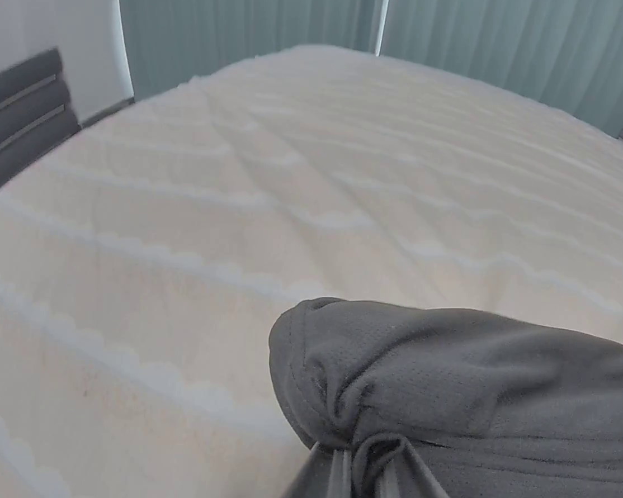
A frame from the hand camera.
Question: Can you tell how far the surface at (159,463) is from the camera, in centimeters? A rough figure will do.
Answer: 11 cm

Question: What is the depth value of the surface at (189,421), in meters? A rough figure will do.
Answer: 0.12 m

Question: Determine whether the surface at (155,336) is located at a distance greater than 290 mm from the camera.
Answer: no

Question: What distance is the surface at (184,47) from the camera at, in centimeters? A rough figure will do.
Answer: 149 cm

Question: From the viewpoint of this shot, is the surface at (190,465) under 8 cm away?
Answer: no

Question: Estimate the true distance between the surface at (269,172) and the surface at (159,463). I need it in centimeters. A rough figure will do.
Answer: 24 cm

